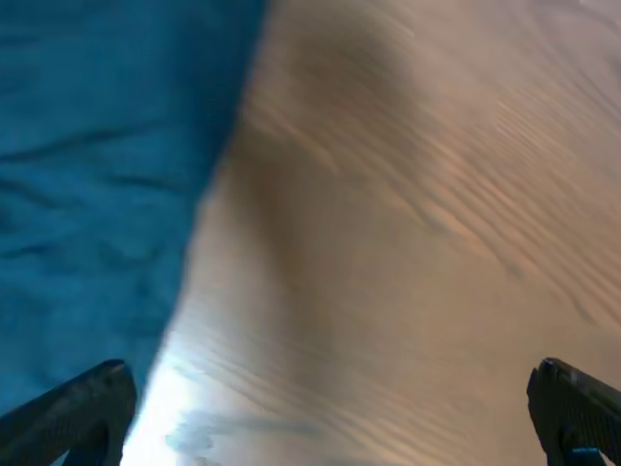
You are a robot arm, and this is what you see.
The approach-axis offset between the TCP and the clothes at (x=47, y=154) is 18.0 centimetres.
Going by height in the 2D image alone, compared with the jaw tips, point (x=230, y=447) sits lower.
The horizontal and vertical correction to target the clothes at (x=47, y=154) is 17.6 centimetres to the left and 0.3 centimetres up.
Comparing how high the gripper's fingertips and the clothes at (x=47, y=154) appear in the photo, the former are lower.
